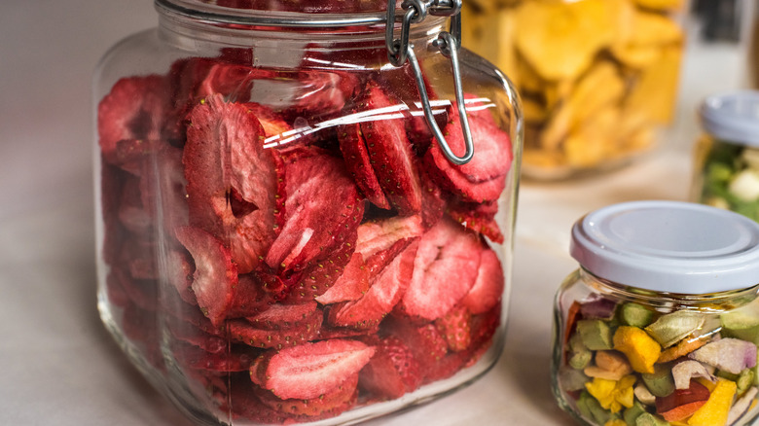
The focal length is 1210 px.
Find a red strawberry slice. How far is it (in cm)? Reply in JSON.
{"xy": [232, 179], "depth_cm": 31.6}
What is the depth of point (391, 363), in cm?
33.6
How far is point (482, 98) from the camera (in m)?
0.35
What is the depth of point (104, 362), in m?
0.39
